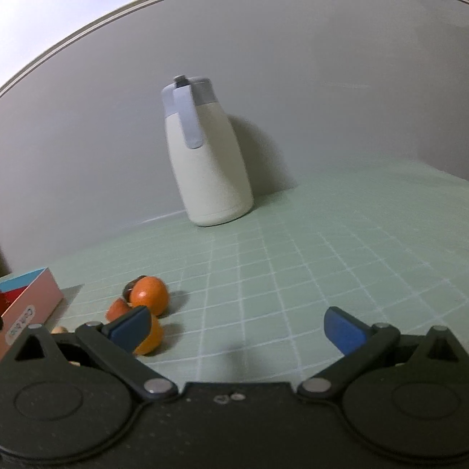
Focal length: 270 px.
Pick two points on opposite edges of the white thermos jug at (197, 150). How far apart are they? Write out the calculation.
True size ~ 12.2 cm
Edge pixels: (170, 158), (236, 139)
Size in pixels = sqrt((236 - 170)**2 + (158 - 139)**2) = 69 px
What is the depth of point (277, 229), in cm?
39.7
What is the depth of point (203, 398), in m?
0.053
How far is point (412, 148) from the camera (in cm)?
54.4
